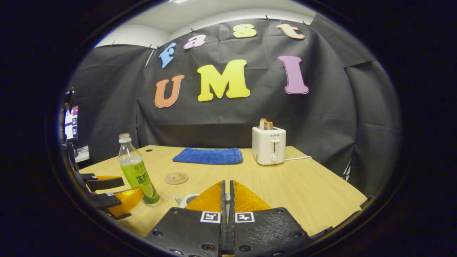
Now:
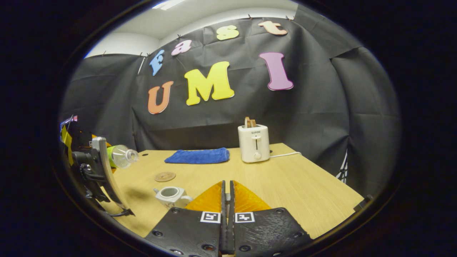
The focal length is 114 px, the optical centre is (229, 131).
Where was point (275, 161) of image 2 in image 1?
[289, 164]
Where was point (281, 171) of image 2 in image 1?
[297, 174]
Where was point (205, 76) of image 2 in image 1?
[220, 73]
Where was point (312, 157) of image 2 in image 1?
[321, 161]
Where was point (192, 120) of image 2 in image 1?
[203, 117]
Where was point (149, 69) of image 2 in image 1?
[158, 62]
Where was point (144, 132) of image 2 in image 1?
[148, 126]
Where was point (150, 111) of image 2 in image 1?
[157, 105]
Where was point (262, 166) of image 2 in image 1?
[278, 169]
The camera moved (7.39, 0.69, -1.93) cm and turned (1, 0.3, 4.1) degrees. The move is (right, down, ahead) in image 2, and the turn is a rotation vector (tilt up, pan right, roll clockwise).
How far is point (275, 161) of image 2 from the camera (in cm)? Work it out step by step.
Match in image 1: (289, 164)
Lens distortion: too large to triangulate
Estimated depth ≈ 44.6 cm
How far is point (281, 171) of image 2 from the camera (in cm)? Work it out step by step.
Match in image 1: (297, 174)
Lens distortion: too large to triangulate
Estimated depth ≈ 34.6 cm
